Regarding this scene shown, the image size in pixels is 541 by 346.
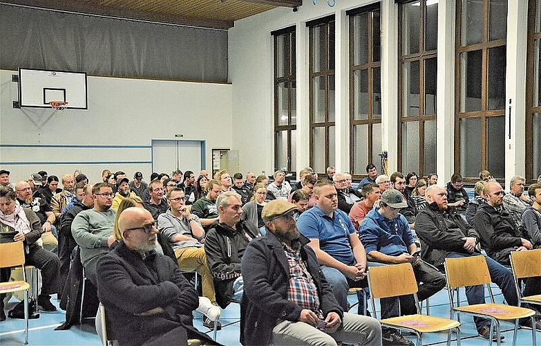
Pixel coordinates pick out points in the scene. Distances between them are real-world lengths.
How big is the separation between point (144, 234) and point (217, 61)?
14.7 metres

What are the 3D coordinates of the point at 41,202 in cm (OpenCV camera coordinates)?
(-283, 36, 752)

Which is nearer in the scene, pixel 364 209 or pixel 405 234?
pixel 405 234

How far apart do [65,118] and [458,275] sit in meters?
12.4

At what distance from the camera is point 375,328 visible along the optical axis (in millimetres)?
3727

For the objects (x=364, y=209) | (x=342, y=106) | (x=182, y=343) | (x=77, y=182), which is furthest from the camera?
(x=342, y=106)

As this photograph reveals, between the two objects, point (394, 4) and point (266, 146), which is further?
point (266, 146)

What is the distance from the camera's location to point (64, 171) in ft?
48.6

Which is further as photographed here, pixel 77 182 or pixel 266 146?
pixel 266 146

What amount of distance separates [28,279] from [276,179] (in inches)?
225

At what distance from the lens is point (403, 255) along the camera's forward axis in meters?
5.00

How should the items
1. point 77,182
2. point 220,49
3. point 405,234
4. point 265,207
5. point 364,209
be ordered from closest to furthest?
1. point 265,207
2. point 405,234
3. point 364,209
4. point 77,182
5. point 220,49

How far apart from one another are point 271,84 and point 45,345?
480 inches

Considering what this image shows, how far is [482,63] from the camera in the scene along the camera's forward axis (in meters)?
11.3

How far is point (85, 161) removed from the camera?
15.1 metres

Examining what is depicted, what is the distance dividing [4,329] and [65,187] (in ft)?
18.9

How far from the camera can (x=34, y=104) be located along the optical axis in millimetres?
14008

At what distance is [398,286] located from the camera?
422 cm

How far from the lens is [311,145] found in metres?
15.4

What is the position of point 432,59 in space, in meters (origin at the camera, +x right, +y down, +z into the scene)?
(3.30, -2.32, 12.38)

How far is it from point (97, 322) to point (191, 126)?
1372 centimetres

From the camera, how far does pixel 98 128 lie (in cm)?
1534

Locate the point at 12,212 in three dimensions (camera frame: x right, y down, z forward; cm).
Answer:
(-238, 37, 561)
